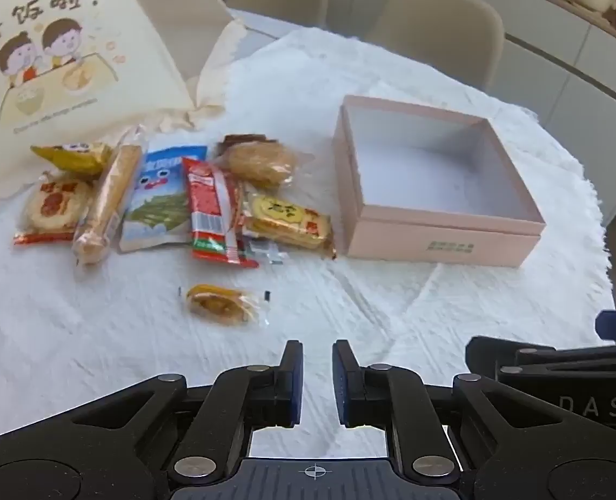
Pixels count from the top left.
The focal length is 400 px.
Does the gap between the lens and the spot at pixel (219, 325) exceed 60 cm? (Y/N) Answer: N
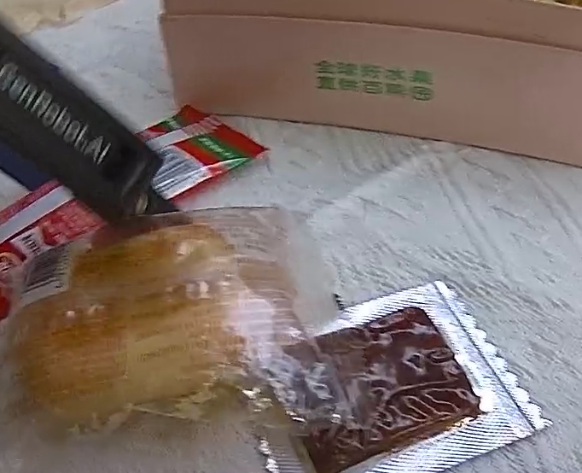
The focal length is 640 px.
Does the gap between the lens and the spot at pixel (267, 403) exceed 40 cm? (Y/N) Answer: N
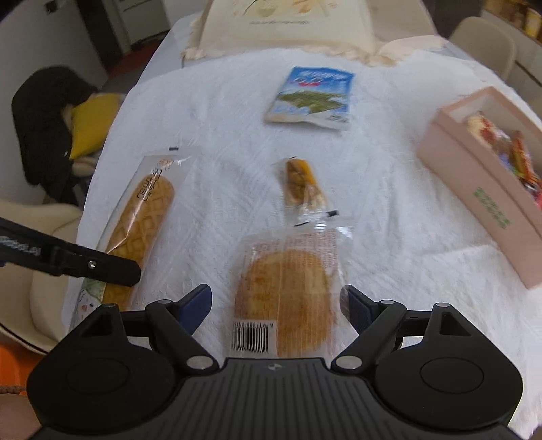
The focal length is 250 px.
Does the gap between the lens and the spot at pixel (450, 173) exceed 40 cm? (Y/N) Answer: N
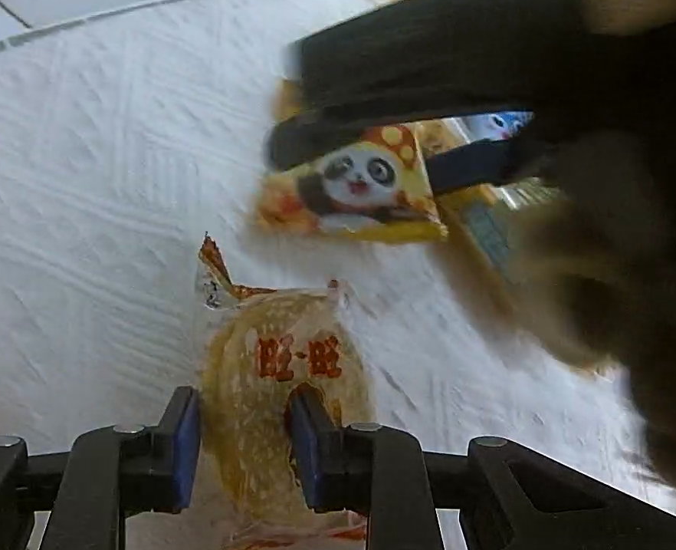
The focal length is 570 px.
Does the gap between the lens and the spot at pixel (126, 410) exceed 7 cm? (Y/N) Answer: Y
